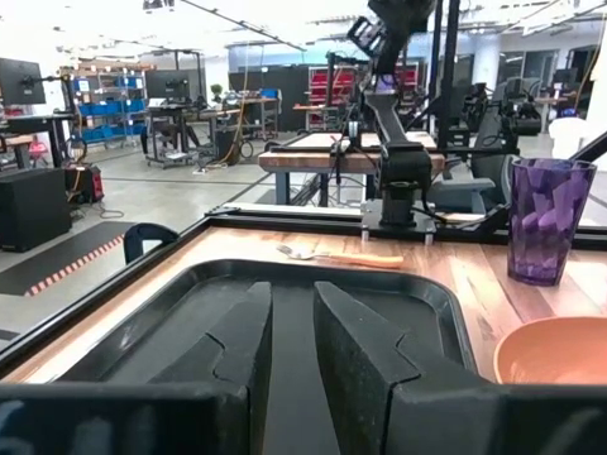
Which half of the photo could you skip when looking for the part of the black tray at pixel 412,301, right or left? left
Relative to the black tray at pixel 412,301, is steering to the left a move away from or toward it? away from
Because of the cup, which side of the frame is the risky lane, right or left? right
